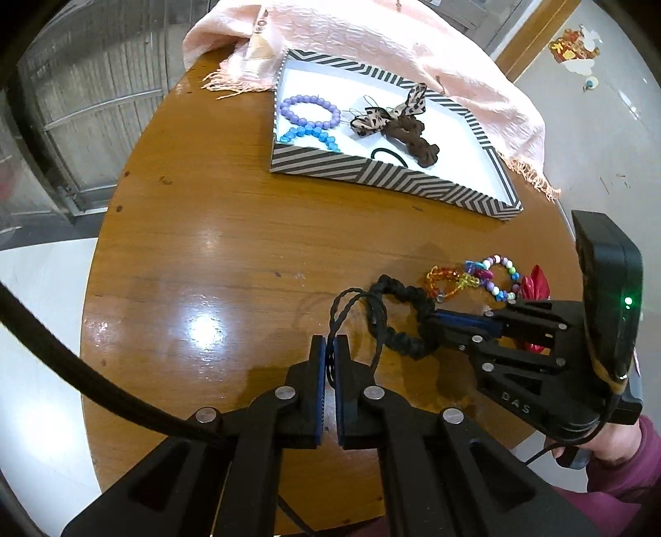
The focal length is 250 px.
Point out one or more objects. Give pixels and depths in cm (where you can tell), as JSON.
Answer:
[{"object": "thin black cord ring", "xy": [342, 311]}, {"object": "striped tray", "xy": [372, 174], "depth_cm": 21.1}, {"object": "brown table", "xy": [215, 248], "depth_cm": 17.1}]

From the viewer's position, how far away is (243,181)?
0.196 m

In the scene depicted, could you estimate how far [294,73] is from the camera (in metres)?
0.269

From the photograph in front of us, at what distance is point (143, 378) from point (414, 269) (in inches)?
9.08

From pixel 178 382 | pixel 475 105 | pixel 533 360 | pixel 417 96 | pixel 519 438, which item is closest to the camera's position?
pixel 533 360

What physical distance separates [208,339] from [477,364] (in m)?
0.171

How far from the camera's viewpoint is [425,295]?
0.201 meters

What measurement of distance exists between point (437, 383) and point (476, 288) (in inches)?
4.34

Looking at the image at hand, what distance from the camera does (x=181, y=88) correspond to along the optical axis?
0.219 meters

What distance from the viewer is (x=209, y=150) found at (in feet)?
0.649

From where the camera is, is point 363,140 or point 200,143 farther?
point 363,140

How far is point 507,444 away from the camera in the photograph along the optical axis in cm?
18.3

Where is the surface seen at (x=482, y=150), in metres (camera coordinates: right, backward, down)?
(0.248, -0.325, -0.209)

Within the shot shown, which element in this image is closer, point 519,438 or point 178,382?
point 178,382

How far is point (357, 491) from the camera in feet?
0.449

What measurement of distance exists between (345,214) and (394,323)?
0.100 metres

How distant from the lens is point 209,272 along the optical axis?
0.537 feet

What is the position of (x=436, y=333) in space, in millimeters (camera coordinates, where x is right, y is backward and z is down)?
(79, -177, 42)
